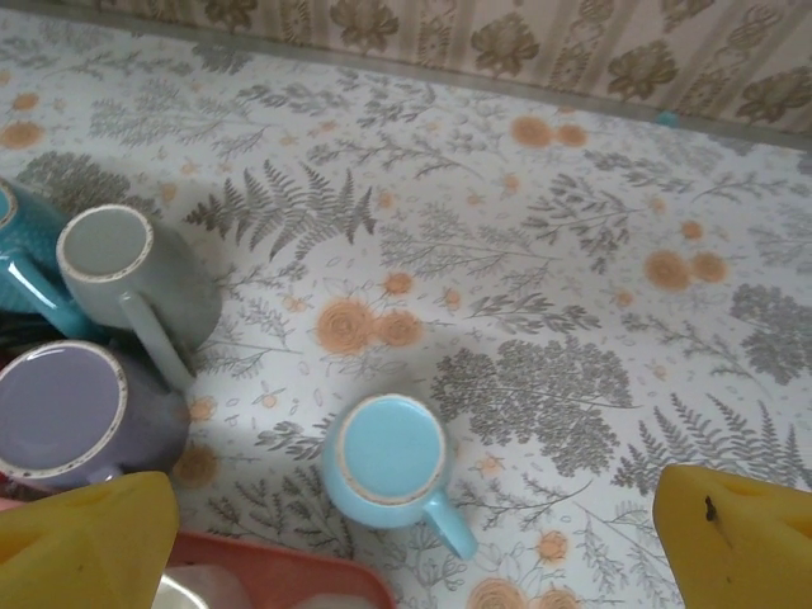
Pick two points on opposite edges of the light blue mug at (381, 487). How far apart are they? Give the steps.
Real size ≈ 6.1 cm
Opposite edges: (333, 502), (447, 469)
Size in pixels = √((447 - 333)² + (502 - 469)²) = 119 px
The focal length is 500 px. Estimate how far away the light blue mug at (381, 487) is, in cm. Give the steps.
Distance from the camera = focal length · real size / size in pixels = 500 · 6.1 / 119 = 25.6 cm
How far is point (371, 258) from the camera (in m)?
0.409
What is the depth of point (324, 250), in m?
0.409
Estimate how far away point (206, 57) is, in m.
0.480
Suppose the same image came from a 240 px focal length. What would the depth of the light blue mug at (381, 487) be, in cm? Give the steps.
Distance from the camera = focal length · real size / size in pixels = 240 · 6.1 / 119 = 12.3 cm
